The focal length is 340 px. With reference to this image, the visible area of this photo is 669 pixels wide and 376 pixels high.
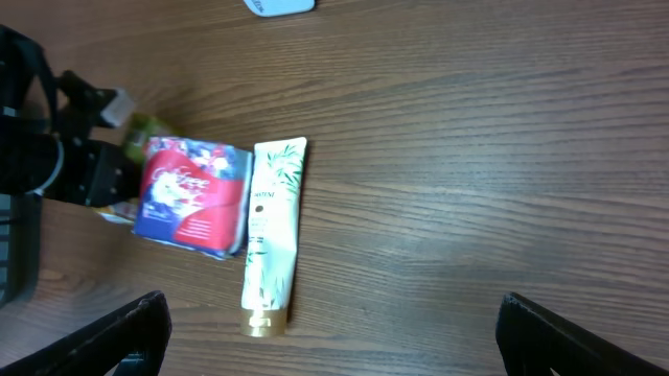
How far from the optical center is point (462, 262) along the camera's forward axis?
327 mm

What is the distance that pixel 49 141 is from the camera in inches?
11.99

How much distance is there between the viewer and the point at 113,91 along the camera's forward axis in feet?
1.162

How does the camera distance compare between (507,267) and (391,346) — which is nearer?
(507,267)

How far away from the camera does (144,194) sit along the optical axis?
382 millimetres

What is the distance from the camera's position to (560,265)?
300 millimetres

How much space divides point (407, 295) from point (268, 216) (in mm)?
166

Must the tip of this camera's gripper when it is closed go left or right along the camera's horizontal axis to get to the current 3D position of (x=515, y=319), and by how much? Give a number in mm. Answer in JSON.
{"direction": "right", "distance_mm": 47}

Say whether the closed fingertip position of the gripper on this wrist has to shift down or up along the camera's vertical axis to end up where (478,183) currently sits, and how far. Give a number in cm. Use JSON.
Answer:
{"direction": "up", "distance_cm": 3.8}

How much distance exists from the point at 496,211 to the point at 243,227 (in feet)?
0.873

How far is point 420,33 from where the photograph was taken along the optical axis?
370 mm

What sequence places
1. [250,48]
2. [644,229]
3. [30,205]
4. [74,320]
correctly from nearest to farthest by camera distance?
[644,229], [250,48], [74,320], [30,205]

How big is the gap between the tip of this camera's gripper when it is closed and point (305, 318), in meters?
0.300

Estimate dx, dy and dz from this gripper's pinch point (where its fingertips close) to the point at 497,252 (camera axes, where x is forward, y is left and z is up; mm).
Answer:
(223, -156, -27)

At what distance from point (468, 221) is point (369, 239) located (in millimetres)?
101

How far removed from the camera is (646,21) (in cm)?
30.2

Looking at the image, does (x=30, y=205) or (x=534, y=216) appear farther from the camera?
(x=30, y=205)

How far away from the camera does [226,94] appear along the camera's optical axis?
0.448m

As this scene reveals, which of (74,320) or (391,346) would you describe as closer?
(391,346)

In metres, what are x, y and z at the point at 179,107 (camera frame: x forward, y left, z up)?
(0.472, 0.212, 0.111)

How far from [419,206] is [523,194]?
0.314 feet

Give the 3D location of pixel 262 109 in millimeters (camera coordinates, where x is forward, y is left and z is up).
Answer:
(426, 86, 97)

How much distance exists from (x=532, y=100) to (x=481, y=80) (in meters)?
0.052

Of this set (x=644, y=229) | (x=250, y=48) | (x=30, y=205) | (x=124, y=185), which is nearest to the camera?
(x=644, y=229)

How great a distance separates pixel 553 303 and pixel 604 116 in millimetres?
175

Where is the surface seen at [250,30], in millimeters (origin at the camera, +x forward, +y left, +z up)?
(449, 108, 207)

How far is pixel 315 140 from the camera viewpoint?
396mm
